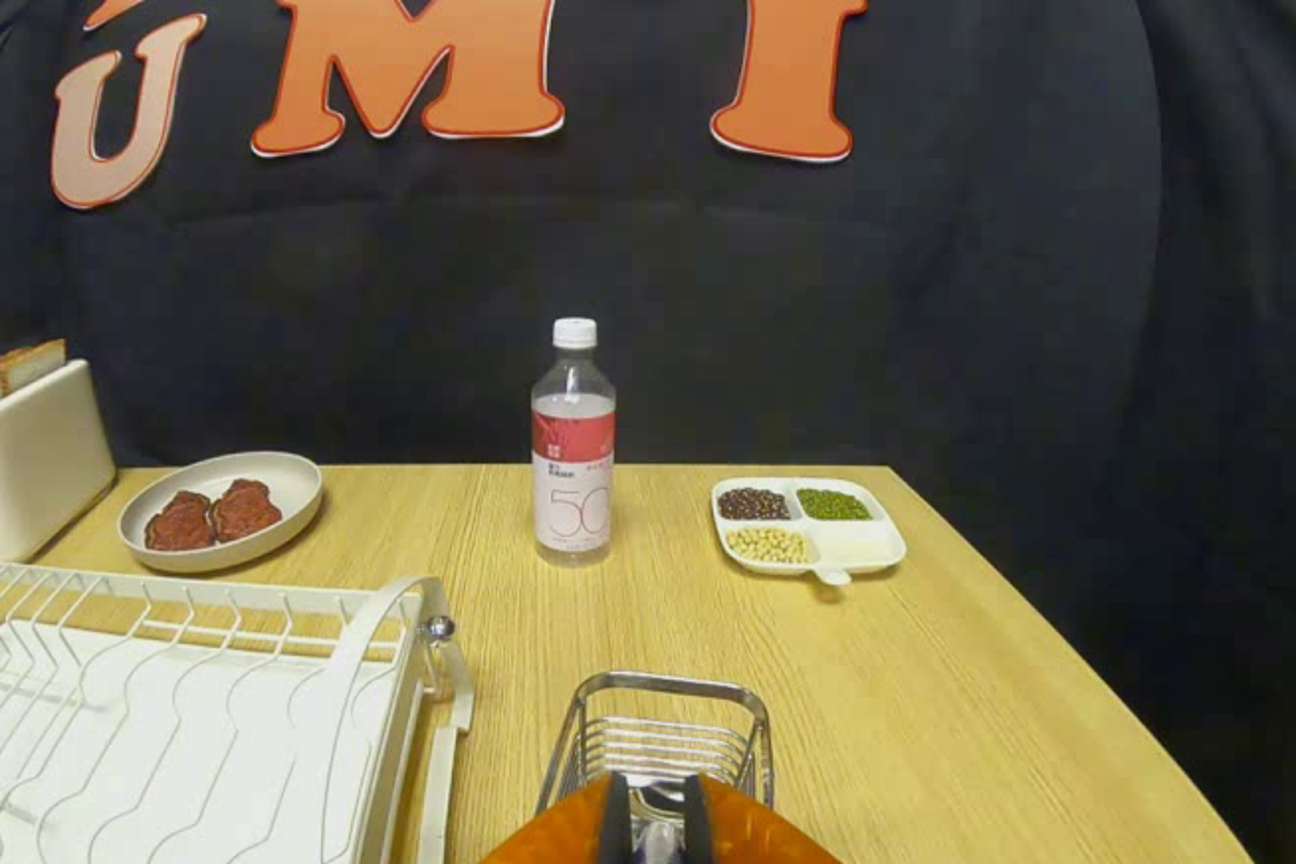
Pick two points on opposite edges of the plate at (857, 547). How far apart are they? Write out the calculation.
Actual span ~ 14.9 cm
Edges: (715, 526), (901, 533)
Span in the image = sqrt((901 - 715)**2 + (533 - 526)**2) = 186 px
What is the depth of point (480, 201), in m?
0.569
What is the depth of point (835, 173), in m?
0.573
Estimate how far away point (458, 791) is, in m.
0.270
